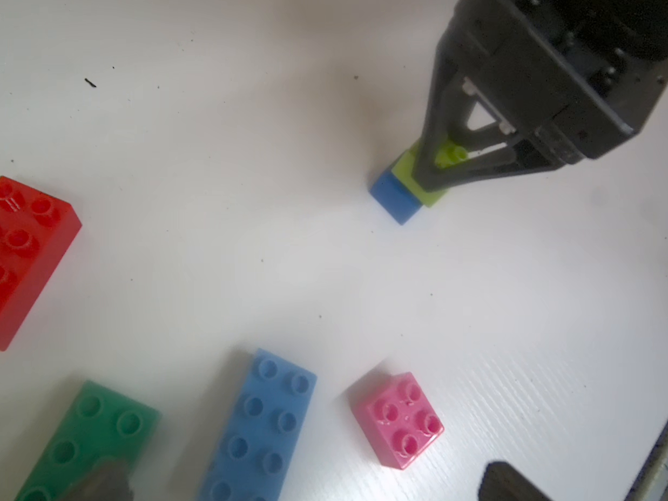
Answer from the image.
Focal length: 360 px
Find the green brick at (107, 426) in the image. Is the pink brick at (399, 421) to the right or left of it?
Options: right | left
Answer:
right
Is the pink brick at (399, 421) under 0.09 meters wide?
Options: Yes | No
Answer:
Yes
